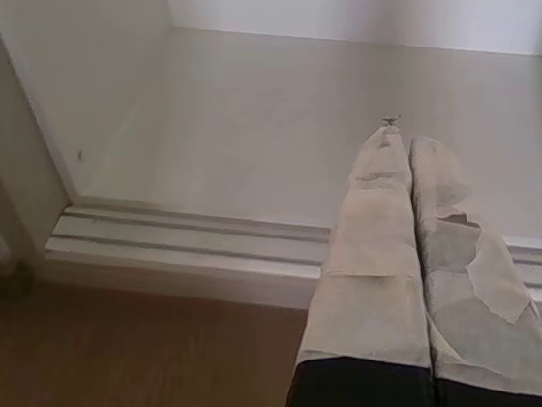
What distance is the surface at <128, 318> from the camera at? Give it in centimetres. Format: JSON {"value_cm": 93}
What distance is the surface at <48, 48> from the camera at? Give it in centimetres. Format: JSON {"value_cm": 88}
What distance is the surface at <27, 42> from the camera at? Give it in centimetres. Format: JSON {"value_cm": 84}
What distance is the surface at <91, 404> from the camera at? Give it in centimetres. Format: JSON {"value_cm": 85}
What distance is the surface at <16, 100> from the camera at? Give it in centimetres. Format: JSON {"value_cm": 85}
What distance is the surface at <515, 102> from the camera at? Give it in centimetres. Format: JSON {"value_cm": 106}
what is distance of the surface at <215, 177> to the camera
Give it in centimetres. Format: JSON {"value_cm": 100}
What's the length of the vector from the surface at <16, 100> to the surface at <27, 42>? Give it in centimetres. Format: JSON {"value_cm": 8}
